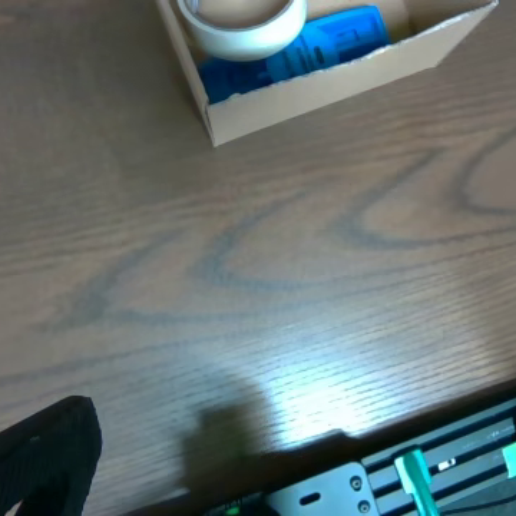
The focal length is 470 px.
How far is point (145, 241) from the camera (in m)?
0.347
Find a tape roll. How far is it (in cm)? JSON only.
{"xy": [252, 43], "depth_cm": 31.1}
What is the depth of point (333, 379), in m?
0.366
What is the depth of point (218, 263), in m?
0.355
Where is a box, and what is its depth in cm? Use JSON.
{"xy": [409, 58], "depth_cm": 32.2}
